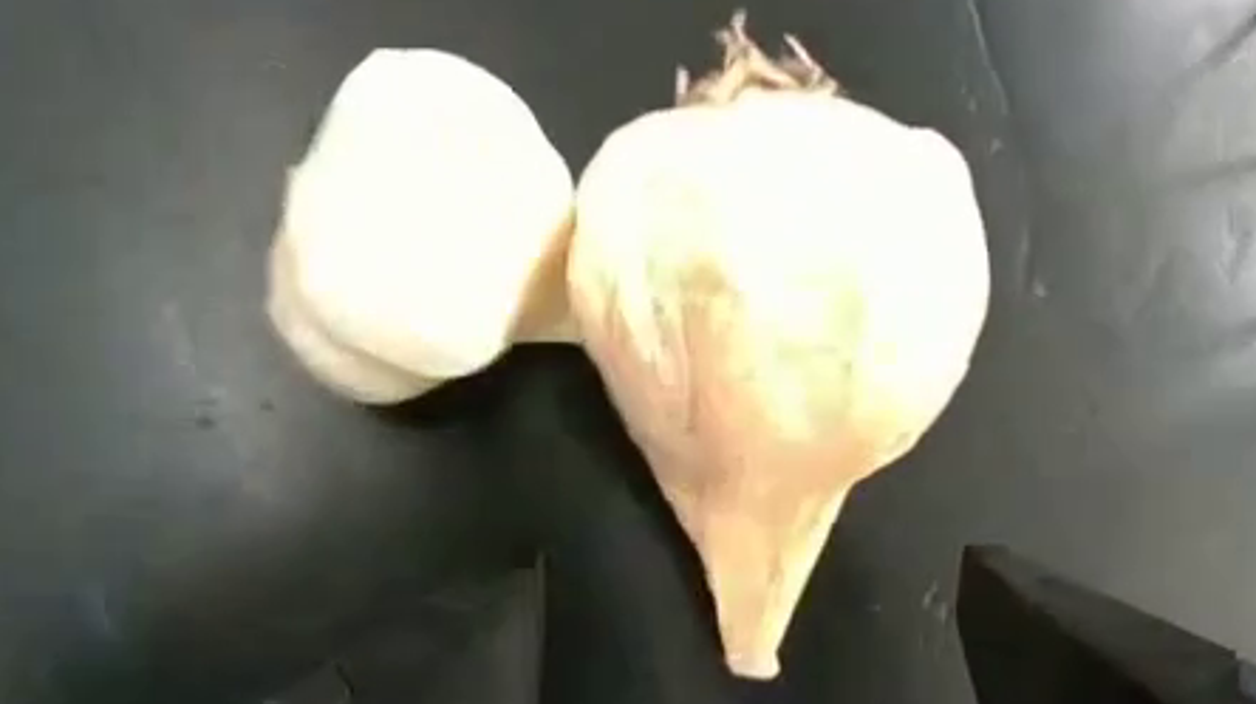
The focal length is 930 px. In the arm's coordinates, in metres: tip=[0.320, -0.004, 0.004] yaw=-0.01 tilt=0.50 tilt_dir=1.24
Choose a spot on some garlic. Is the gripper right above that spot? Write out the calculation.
Garlic: pixel (779, 258)
Spot straight below the gripper: (777, 594)
Gap right in the image ≈ -0.008 m
Gap up in the image ≈ 0.031 m
Image right, in the arm's axes = (cos(yaw), sin(yaw)) = (cos(-0.01), sin(-0.01)) = (1.000, -0.010)
Image up, in the arm's axes = (-sin(yaw), cos(yaw)) = (0.010, 1.000)
Move = gap right × image right + gap up × image up = -0.008 × (1.000, -0.010) + 0.031 × (0.010, 1.000) = (-0.008, 0.031) m
Target = tip + move = (0.320, -0.004) + (-0.008, 0.031) = (0.312, 0.027) m
Length of the move = √((-0.008)² + 0.031²) = 0.032 m
Lined up (within 0.02 m)? 0.032 ≥ 0.02, so no
